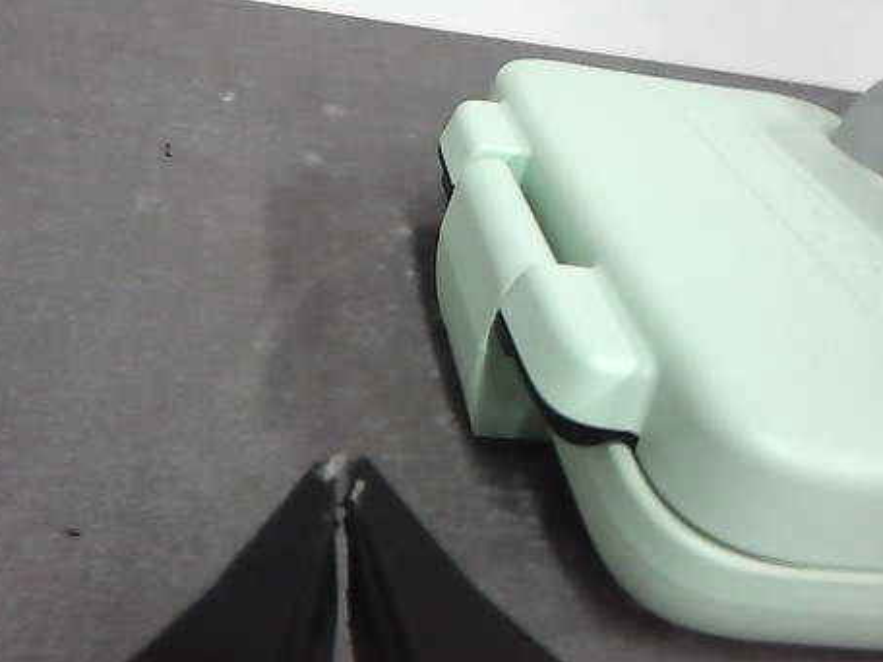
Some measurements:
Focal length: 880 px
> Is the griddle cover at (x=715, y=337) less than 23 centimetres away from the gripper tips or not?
Yes
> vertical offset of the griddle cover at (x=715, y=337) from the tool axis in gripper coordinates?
Down by 2.3 centimetres
